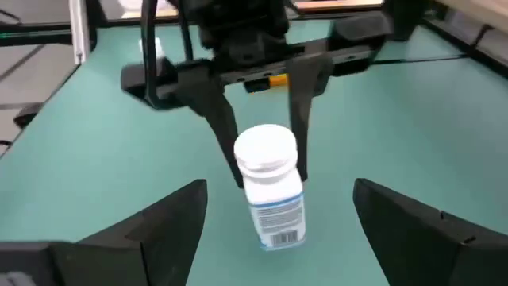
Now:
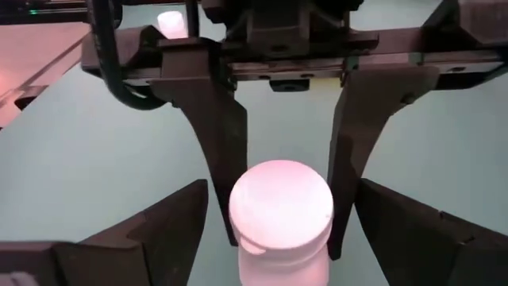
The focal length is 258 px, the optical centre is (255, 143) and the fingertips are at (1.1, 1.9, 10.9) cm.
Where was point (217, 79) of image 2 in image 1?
[214, 83]
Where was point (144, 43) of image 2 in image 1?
[164, 67]
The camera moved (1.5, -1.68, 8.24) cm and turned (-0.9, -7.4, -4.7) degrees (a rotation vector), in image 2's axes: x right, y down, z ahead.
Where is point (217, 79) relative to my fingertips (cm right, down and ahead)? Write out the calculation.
Match in image 1: (214, 83)
Lens distortion: small
Corrected for the turn = (214, 83) rotated by (0.9, 7.4, 4.7) degrees = (253, 78)
Parallax in x = 253 - 217 = 36 px
Pixels from centre = 253 - 255 = -2 px
Depth = (focal length * move right - pixels from centre * move ahead) / parallax = (258 * 1.5 - (-2) * 8.24) / 36 = (387 - (-16.48)) / 36 = 403.48 / 36 = 11.2 cm
Right of the camera = (x - centre x) * depth / focal length = (217 - 255) * 11.2 / 258 = -1.6 cm
Down from the camera = (y - centre y) * depth / focal length = (79 - 143) * 11.2 / 258 = -2.8 cm
Offset = (right, down, depth) - fingertips = (-1.6, -2.8, 11.2) - (1.1, 1.9, 10.9) = (-2.7, -4.7, 0.3) cm
Between the fingers? no
